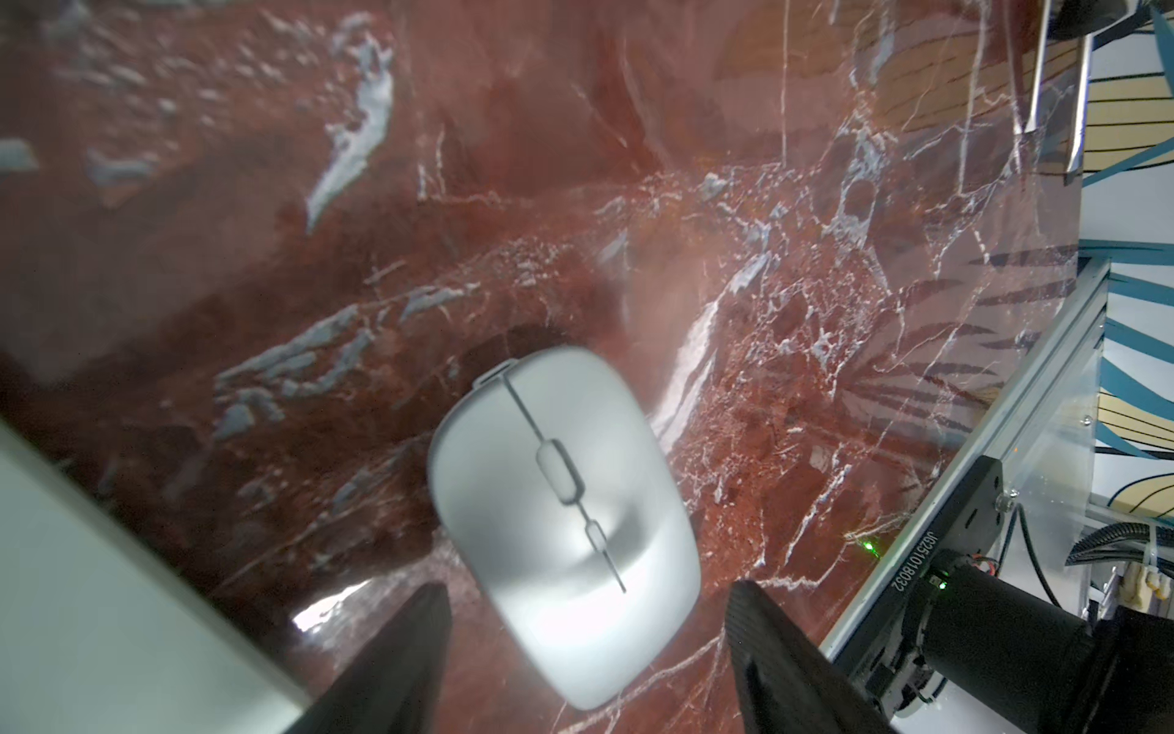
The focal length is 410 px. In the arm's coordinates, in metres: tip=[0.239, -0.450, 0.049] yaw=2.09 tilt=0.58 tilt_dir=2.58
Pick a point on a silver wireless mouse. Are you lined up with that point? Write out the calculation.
Silver wireless mouse: at (556, 498)
Going straight down, the gripper lands at: (574, 582)
Offset right in the picture ≈ -0.004 m
Offset up in the picture ≈ 0.022 m
Picture right, in the arm's axes = (cos(yaw), sin(yaw)) = (cos(2.09), sin(2.09)) = (-0.496, 0.868)
Picture up, in the arm's axes = (-sin(yaw), cos(yaw)) = (-0.868, -0.496)
Move = offset right * picture right + offset up * picture up = -0.004 * (-0.496, 0.868) + 0.022 * (-0.868, -0.496) = (-0.017, -0.014) m
Goal = tip + move = (0.239, -0.450) + (-0.017, -0.014) = (0.222, -0.464) m
Distance to move = sqrt((-0.017)^2 + (-0.014)^2) = 0.022 m
Lined up (within 0.02 m)? 0.022 >= 0.02, so no
